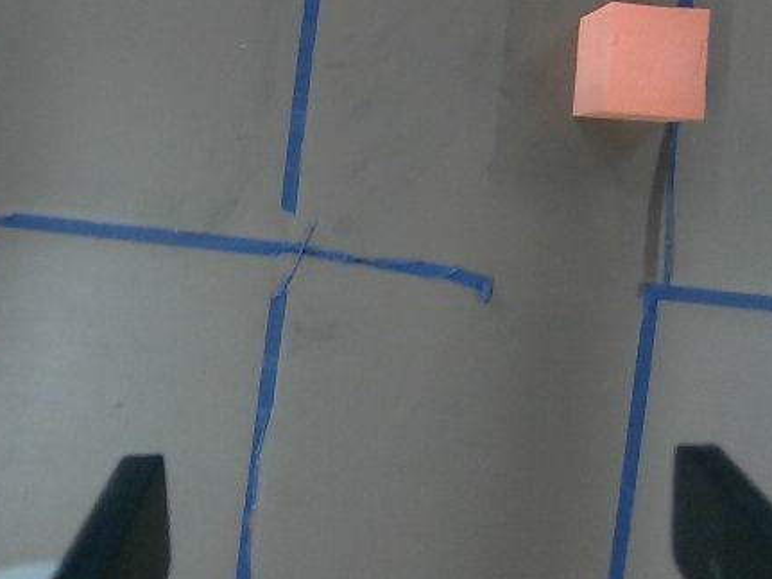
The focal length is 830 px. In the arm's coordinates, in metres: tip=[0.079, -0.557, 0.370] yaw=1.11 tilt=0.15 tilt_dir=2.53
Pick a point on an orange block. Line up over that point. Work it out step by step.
Orange block: pixel (642, 54)
Spot straight below the gripper: (365, 284)
Offset right in the picture ≈ 0.157 m
Offset up in the picture ≈ 0.131 m
Picture right, in the arm's axes = (cos(yaw), sin(yaw)) = (cos(1.11), sin(1.11)) = (0.445, 0.896)
Picture up, in the arm's axes = (-sin(yaw), cos(yaw)) = (-0.896, 0.445)
Move = offset right * picture right + offset up * picture up = 0.157 * (0.445, 0.896) + 0.131 * (-0.896, 0.445) = (-0.048, 0.199) m
New position = tip + move = (0.079, -0.557) + (-0.048, 0.199) = (0.031, -0.358) m
Distance to move = sqrt((-0.048)^2 + 0.199^2) = 0.205 m
Lined up to begin with (within 0.02 m)? 0.205 >= 0.02, so no
